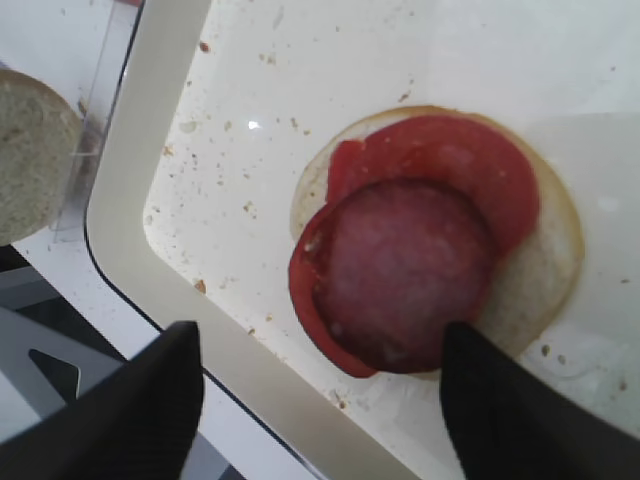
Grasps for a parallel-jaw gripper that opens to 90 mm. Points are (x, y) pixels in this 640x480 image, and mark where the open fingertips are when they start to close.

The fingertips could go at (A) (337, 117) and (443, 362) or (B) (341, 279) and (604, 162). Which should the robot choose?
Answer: A

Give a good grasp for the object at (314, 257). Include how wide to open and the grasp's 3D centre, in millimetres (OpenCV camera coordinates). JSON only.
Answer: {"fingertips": [[350, 109], [460, 358]], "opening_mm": 90, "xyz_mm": [27, 2, 162]}

